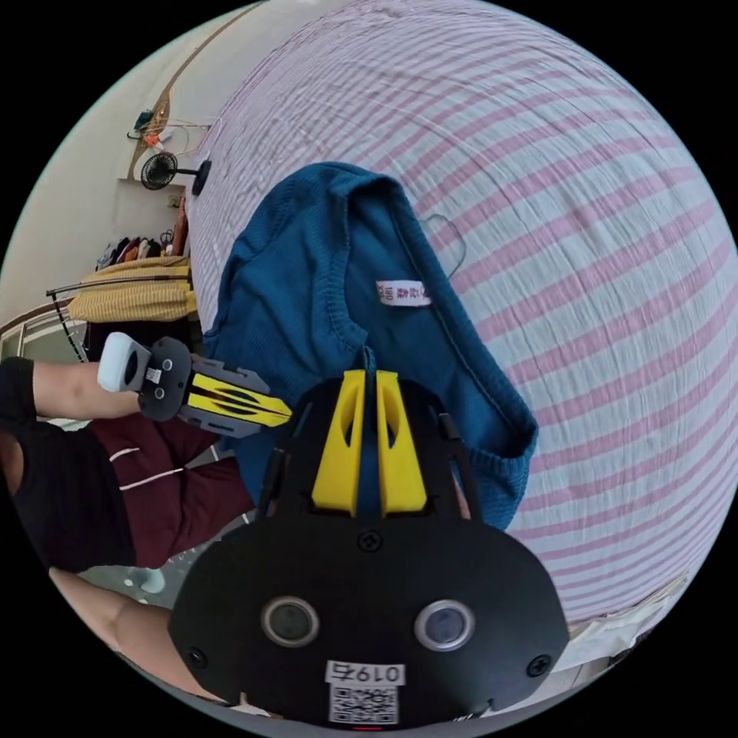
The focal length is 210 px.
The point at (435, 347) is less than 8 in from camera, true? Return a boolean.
True

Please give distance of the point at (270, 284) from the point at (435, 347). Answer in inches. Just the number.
8.2

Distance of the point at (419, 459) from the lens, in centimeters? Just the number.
7.1

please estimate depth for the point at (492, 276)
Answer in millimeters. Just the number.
109

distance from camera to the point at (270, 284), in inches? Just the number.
9.0

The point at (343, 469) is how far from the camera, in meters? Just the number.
0.068

